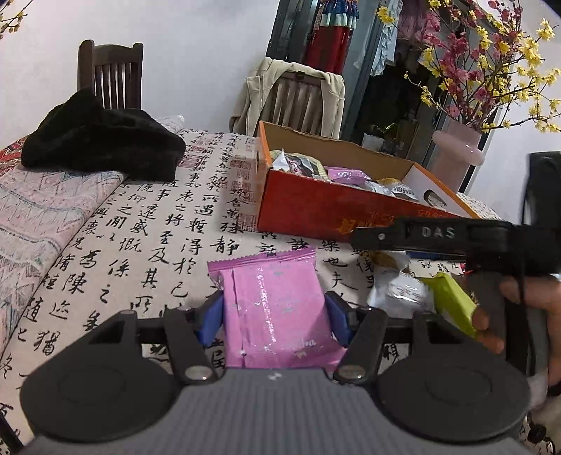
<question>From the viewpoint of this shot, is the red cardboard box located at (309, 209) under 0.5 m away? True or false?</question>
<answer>true</answer>
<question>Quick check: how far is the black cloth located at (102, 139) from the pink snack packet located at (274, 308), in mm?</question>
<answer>332 mm</answer>
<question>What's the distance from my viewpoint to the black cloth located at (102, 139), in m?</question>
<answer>0.288 m</answer>
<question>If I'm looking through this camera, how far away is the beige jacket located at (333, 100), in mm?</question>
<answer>1160 mm</answer>
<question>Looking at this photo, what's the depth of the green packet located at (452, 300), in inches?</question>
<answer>8.4 in</answer>
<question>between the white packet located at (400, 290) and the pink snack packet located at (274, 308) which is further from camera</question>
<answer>the white packet</answer>
